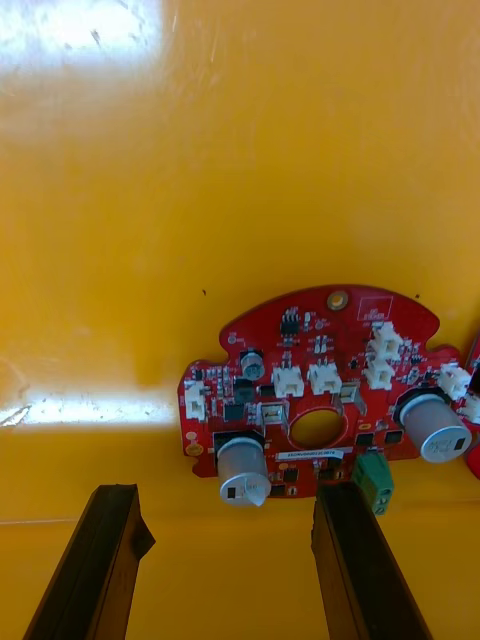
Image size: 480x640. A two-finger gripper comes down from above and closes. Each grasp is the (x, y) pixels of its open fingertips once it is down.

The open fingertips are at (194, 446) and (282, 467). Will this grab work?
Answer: Yes

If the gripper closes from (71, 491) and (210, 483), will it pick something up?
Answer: No

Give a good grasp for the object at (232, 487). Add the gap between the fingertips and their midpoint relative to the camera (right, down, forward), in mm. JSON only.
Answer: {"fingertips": [[183, 467], [296, 448]], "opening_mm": 38, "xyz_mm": [3, 49, 129]}

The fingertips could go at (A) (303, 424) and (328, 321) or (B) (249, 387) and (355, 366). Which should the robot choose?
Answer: A

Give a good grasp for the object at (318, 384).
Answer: [[299, 412], [308, 337]]

